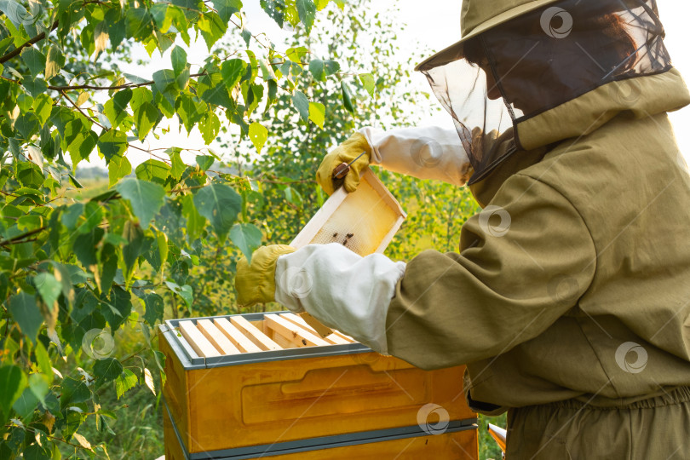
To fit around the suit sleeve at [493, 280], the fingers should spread 0.6 feet.
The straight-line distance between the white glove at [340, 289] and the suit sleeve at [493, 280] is 0.7 feet.
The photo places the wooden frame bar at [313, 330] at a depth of 5.7 feet.
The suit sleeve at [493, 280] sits 4.3 feet from the camera.
